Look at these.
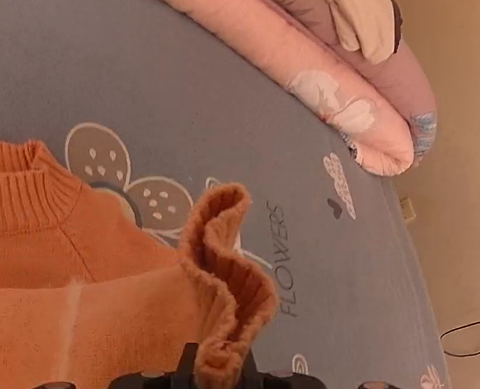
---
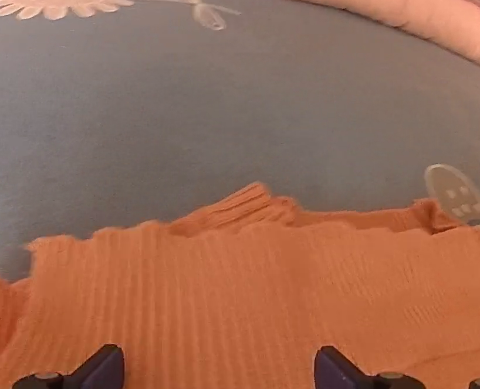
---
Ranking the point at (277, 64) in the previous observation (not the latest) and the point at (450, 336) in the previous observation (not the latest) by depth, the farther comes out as the point at (450, 336) in the previous observation (not the latest).
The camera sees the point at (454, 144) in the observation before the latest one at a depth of 1.474 m.
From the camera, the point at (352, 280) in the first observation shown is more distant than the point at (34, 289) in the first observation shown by 0.355 m.
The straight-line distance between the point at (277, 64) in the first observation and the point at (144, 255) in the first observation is 0.457 m.
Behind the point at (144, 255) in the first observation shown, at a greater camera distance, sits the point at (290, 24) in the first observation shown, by 0.325 m.
